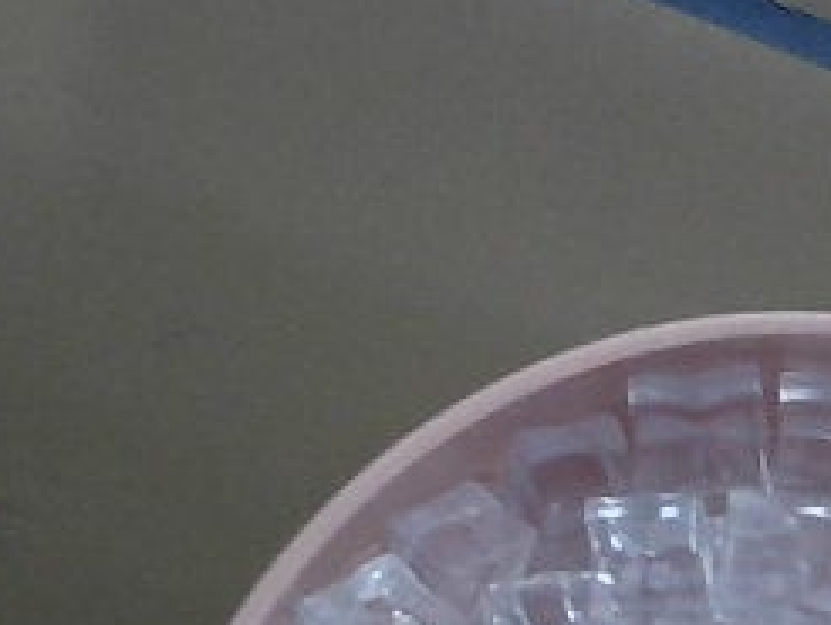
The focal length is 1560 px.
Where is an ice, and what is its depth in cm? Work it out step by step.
Location: (461, 538)
Endpoints: (422, 581), (501, 502)
Size in pixels = √((501 - 422)² + (581 - 502)²) = 112 px
True size ≈ 2.1 cm
Distance from the camera = focal length · true size / size in pixels = 1560 · 2.1 / 112 = 29.2 cm
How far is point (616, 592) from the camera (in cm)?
28.0
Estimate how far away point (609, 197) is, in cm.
34.2
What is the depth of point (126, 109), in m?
0.333
